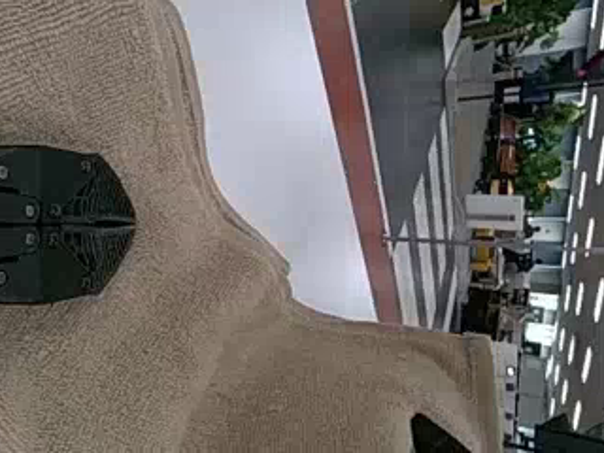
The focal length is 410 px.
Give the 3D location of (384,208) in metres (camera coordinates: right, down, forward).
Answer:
(0.674, -0.150, 3.493)

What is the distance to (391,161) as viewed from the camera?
3.637 meters

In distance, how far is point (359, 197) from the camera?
2945 mm

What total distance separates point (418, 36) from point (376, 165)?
6.447 ft

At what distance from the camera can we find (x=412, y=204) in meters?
4.427

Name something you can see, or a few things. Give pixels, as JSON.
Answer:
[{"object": "towel", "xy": [174, 312]}]

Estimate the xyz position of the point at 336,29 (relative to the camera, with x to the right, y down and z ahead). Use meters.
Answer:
(0.205, -1.185, 2.470)

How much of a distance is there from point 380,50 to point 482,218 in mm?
5131

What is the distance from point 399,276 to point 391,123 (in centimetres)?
144.9

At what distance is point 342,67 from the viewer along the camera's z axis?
2.572 metres

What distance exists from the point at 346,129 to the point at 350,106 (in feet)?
0.527

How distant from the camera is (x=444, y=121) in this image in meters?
5.929

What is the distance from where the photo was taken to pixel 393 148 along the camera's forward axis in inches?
145.82

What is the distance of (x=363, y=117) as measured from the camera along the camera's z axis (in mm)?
2965

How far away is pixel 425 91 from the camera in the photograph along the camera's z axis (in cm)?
479.4
